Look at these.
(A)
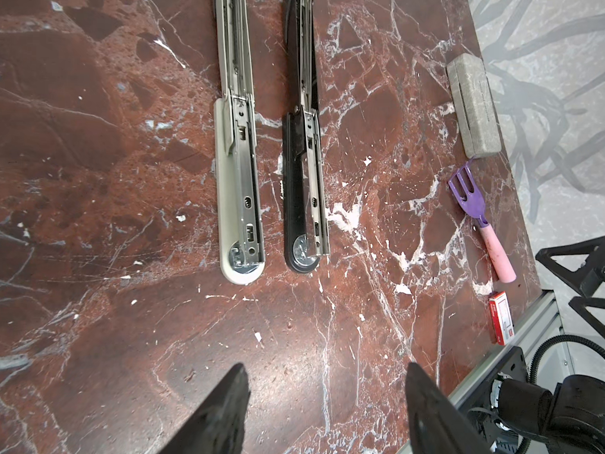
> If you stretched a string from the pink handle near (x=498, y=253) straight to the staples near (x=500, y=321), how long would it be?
10.3 centimetres.
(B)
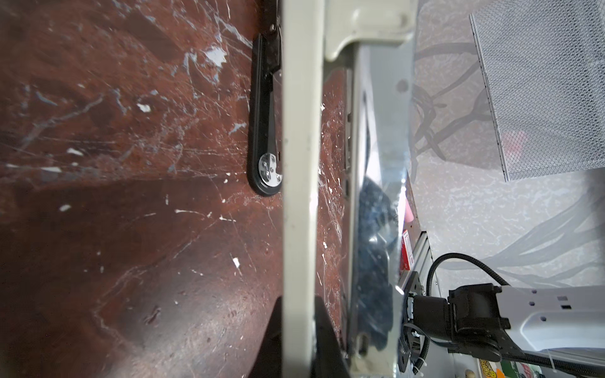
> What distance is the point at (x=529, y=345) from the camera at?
28.5 centimetres.
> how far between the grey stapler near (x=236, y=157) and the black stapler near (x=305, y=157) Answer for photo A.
6.4 centimetres.
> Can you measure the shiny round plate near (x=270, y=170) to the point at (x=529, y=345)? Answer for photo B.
40.7 centimetres.
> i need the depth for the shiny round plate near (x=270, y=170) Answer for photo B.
19.2 centimetres.
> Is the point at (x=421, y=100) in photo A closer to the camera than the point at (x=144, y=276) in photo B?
Nope.
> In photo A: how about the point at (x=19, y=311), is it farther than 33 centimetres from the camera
Nope.
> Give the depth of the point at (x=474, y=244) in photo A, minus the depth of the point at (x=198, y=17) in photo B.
24.6 centimetres.
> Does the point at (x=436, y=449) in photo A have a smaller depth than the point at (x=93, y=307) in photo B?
Yep.
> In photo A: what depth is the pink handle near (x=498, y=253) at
41.5 centimetres.
